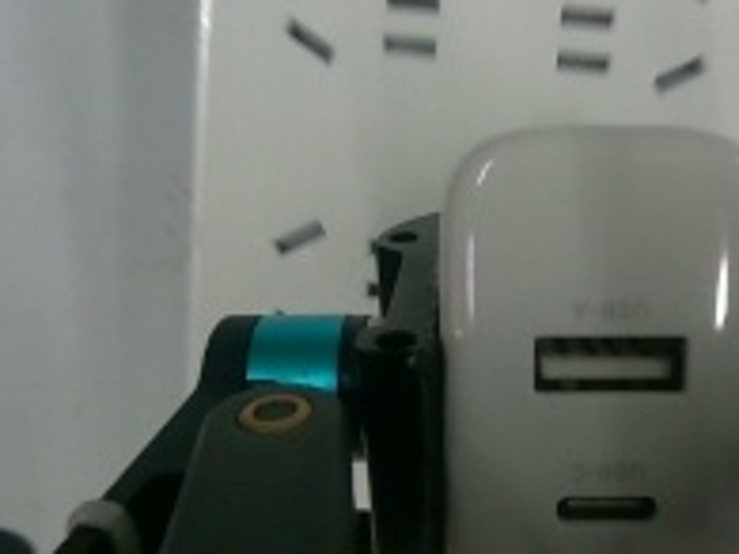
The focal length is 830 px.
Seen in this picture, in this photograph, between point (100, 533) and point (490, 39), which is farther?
point (490, 39)

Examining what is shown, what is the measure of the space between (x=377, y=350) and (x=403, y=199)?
4.7 cm

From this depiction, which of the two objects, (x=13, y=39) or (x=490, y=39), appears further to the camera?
(x=13, y=39)

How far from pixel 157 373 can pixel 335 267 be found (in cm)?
5.4

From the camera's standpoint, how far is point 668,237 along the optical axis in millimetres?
79

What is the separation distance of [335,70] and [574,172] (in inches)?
2.10

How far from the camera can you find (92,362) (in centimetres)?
16.5

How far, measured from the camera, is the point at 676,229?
79 millimetres

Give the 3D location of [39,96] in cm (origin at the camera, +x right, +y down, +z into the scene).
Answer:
(-5.8, -3.2, 16.2)

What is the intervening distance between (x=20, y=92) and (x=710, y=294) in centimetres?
13.2

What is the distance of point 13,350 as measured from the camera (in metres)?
0.167

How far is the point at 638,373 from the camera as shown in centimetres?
7.9

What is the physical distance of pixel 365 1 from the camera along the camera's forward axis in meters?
0.123

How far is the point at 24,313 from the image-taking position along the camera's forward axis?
16.6 cm

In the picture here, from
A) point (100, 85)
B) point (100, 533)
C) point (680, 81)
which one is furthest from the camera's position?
point (100, 85)

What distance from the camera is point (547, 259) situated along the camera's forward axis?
0.266 ft

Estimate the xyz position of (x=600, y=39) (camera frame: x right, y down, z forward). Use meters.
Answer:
(0.034, -0.035, 0.118)

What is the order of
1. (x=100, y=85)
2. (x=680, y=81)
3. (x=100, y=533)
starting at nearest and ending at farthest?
(x=100, y=533) < (x=680, y=81) < (x=100, y=85)

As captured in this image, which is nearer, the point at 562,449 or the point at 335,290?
the point at 562,449

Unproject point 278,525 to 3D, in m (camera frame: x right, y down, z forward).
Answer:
(-0.006, 0.018, 0.061)

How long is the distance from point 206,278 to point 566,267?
66mm

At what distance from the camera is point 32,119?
0.533ft
